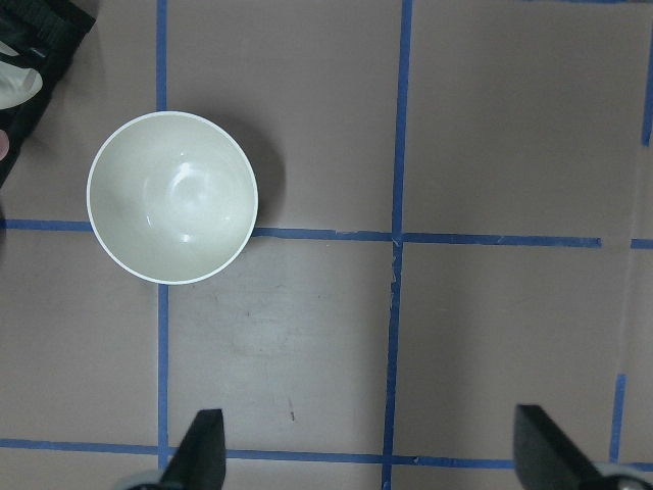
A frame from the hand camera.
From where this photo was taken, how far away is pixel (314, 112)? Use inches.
18.7
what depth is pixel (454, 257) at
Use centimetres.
48.5
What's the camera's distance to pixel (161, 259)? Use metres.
0.456
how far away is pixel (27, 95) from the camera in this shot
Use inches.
16.1
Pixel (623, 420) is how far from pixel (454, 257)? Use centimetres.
25.1
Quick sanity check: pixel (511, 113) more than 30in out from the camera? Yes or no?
No.
